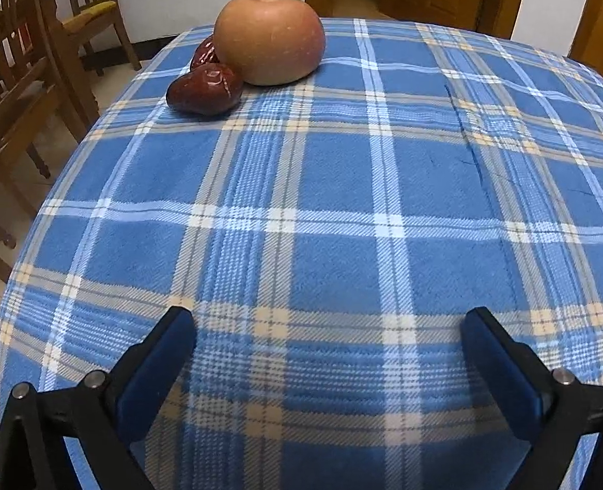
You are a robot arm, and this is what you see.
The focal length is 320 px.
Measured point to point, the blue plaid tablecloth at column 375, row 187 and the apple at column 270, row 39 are 0.113 meters apart.
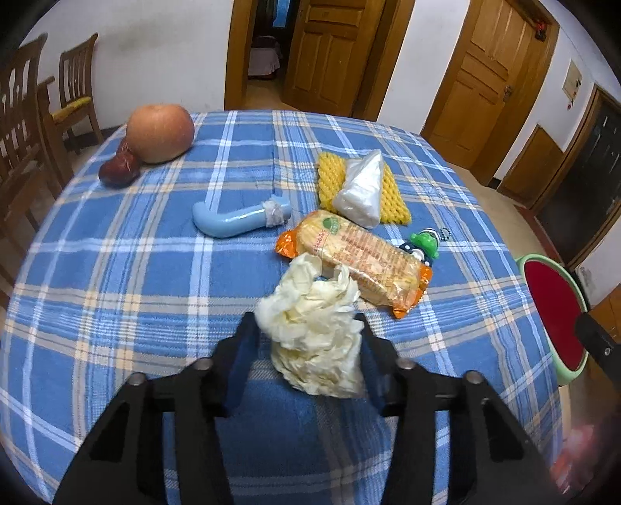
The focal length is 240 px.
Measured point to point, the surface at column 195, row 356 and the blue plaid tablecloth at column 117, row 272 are 0.087 meters apart.
